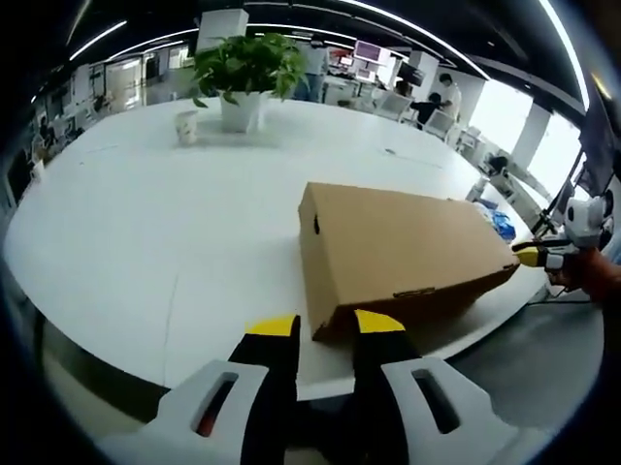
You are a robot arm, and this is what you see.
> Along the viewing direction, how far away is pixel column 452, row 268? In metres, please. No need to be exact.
Approximately 0.17 metres.
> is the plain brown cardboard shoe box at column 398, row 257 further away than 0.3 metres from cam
No
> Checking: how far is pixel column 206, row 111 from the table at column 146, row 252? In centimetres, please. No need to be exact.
Somewhere around 71 centimetres.
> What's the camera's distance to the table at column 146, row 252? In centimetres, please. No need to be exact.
It's roughly 21 centimetres from the lens.
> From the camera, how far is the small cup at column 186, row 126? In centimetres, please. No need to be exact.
Around 40 centimetres.
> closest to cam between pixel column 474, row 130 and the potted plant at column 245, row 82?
That's the potted plant at column 245, row 82.
